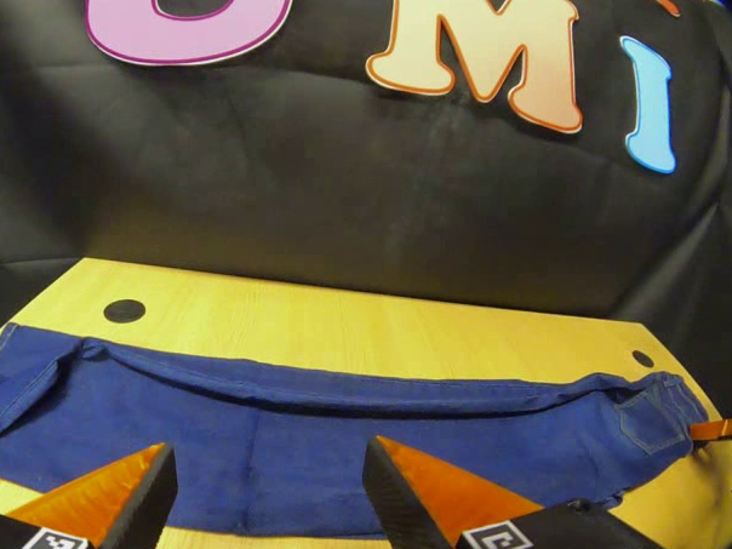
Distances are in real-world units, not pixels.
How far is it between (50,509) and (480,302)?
0.546 m

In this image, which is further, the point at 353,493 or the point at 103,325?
the point at 103,325

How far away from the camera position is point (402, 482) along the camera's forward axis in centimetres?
10.8

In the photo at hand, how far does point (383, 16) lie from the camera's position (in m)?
0.290

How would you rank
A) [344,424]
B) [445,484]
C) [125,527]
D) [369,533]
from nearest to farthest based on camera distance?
1. [125,527]
2. [445,484]
3. [369,533]
4. [344,424]

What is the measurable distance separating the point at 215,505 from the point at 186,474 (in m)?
0.034

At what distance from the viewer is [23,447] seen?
0.563ft

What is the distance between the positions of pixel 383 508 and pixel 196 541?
14.9 centimetres

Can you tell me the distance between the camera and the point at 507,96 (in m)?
0.359

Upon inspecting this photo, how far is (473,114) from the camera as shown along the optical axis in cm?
37.3

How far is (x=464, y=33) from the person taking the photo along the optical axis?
12.14 inches

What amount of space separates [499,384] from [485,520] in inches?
11.94

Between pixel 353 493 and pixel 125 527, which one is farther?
pixel 353 493

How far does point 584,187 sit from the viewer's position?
0.439m

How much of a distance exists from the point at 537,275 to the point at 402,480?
478 mm

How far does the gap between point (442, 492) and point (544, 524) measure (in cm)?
3.8

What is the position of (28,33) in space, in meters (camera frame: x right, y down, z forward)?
(-0.308, -0.295, 0.201)

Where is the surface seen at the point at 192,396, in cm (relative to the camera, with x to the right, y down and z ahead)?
(-13.5, 11.3, 27.3)

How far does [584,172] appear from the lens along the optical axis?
42.5 centimetres

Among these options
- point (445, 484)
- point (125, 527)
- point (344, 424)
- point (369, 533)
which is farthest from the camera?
point (344, 424)

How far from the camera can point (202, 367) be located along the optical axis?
0.996 feet

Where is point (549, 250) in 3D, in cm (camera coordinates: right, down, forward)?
(25.7, -3.9, 49.4)
